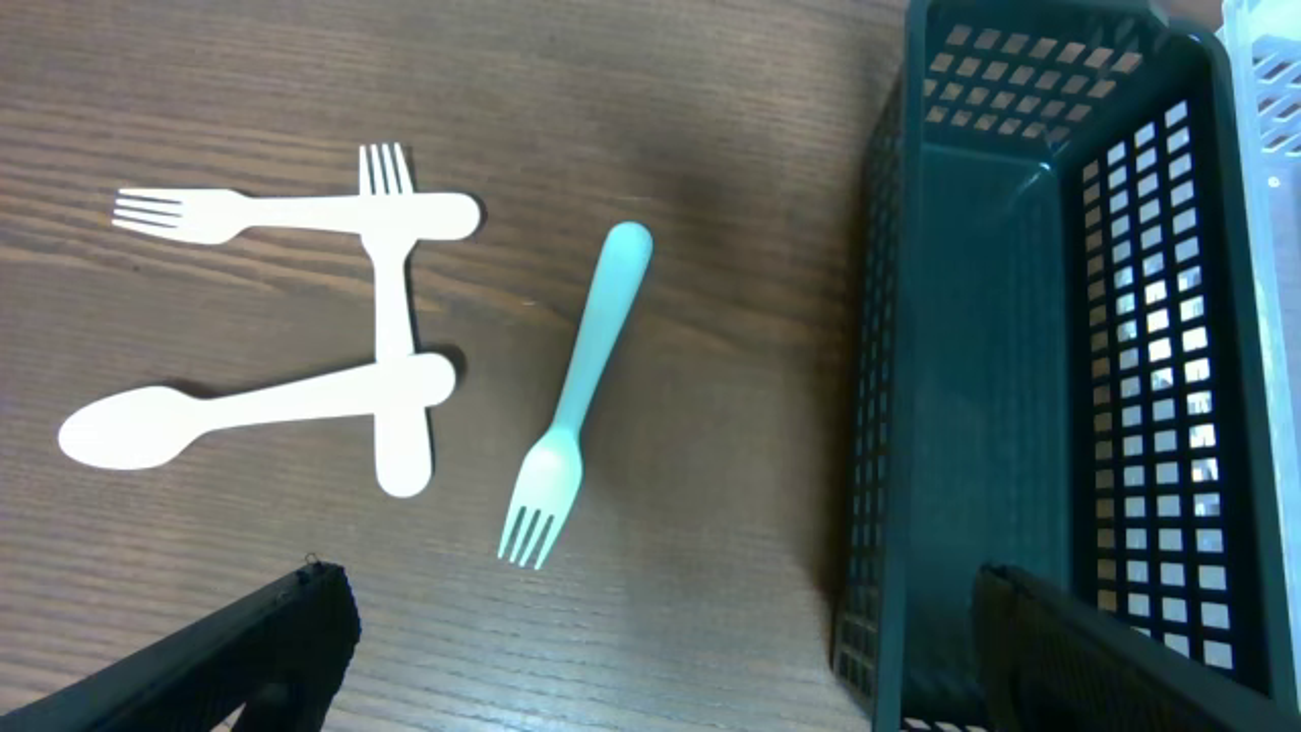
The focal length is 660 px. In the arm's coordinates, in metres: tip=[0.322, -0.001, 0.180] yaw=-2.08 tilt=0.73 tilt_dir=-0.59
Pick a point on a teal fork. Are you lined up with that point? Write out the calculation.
Teal fork: at (549, 480)
Spot straight below the gripper: (618, 569)
Error right in the picture ≈ -0.029 m
Error up in the picture ≈ 0.036 m
Picture right, in the arm's axes = (cos(yaw), sin(yaw)) = (cos(-2.08), sin(-2.08)) = (-0.487, -0.873)
Picture up, in the arm's axes = (-sin(yaw), cos(yaw)) = (0.873, -0.487)
Move = error right × picture right + error up × picture up = -0.029 × (-0.487, -0.873) + 0.036 × (0.873, -0.487) = (0.046, 0.008) m
Goal = tip + move = (0.322, -0.001) + (0.046, 0.008) = (0.368, 0.007) m
Length of the move = √(0.046² + 0.008²) = 0.047 m
Lined up (within 0.02 m)? 0.047 ≥ 0.02, so no
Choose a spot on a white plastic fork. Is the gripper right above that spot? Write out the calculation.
White plastic fork: at (403, 440)
Spot straight below the gripper: (618, 569)
Error right in the picture ≈ -0.092 m
Error up in the picture ≈ 0.052 m
Picture right, in the arm's axes = (cos(yaw), sin(yaw)) = (cos(-2.08), sin(-2.08)) = (-0.487, -0.873)
Picture up, in the arm's axes = (-sin(yaw), cos(yaw)) = (0.873, -0.487)
Move = error right × picture right + error up × picture up = -0.092 × (-0.487, -0.873) + 0.052 × (0.873, -0.487) = (0.090, 0.055) m
Goal = tip + move = (0.322, -0.001) + (0.090, 0.055) = (0.412, 0.054) m
Length of the move = √(0.090² + 0.055²) = 0.105 m
Lined up (within 0.02 m)? 0.105 ≥ 0.02, so no
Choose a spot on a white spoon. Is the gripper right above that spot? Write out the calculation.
White spoon: at (129, 430)
Spot straight below the gripper: (618, 569)
Error right in the picture ≈ -0.203 m
Error up in the picture ≈ 0.053 m
Picture right, in the arm's axes = (cos(yaw), sin(yaw)) = (cos(-2.08), sin(-2.08)) = (-0.487, -0.873)
Picture up, in the arm's axes = (-sin(yaw), cos(yaw)) = (0.873, -0.487)
Move = error right × picture right + error up × picture up = -0.203 × (-0.487, -0.873) + 0.053 × (0.873, -0.487) = (0.145, 0.151) m
Goal = tip + move = (0.322, -0.001) + (0.145, 0.151) = (0.467, 0.150) m
Length of the move = √(0.145² + 0.151²) = 0.209 m
Lined up (within 0.02 m)? 0.209 ≥ 0.02, so no
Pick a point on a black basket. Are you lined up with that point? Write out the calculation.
Black basket: at (1064, 428)
Spot straight below the gripper: (618, 569)
Error right in the picture ≈ 0.202 m
Error up in the picture ≈ 0.065 m
Picture right, in the arm's axes = (cos(yaw), sin(yaw)) = (cos(-2.08), sin(-2.08)) = (-0.487, -0.873)
Picture up, in the arm's axes = (-sin(yaw), cos(yaw)) = (0.873, -0.487)
Move = error right × picture right + error up × picture up = 0.202 × (-0.487, -0.873) + 0.065 × (0.873, -0.487) = (-0.042, -0.208) m
Goal = tip + move = (0.322, -0.001) + (-0.042, -0.208) = (0.280, -0.209) m
Length of the move = √((-0.042)² + (-0.208)²) = 0.212 m
Lined up (within 0.02 m)? 0.212 ≥ 0.02, so no
